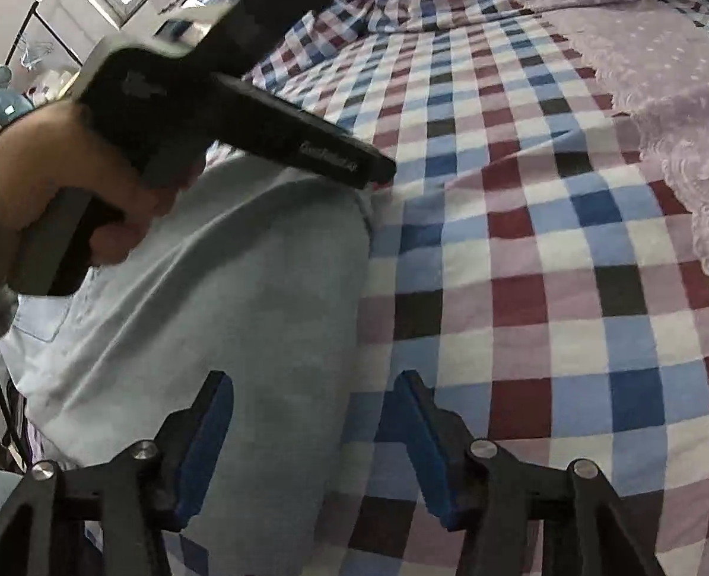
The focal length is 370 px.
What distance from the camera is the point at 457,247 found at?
0.19m

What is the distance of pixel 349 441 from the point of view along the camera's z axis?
158 millimetres

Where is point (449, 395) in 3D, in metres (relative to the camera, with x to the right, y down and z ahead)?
(0.041, 0.045, 0.147)

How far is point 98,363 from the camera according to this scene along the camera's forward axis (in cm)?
21.6

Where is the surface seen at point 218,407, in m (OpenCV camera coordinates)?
(-0.041, 0.037, 0.102)

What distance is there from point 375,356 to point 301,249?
74 mm

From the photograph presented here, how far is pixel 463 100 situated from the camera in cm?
29.3

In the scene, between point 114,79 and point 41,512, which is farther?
point 114,79

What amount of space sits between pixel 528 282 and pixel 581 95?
0.20 m

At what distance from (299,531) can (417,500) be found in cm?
5.5

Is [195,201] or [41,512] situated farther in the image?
[195,201]

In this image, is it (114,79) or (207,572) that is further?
(207,572)

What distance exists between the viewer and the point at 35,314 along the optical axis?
14.82 inches

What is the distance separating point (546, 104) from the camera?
0.24 metres

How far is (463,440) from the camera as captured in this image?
85mm

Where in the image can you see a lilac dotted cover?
(707,110)

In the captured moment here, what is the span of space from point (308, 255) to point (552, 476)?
16.4 centimetres

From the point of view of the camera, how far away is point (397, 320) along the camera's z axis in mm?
181
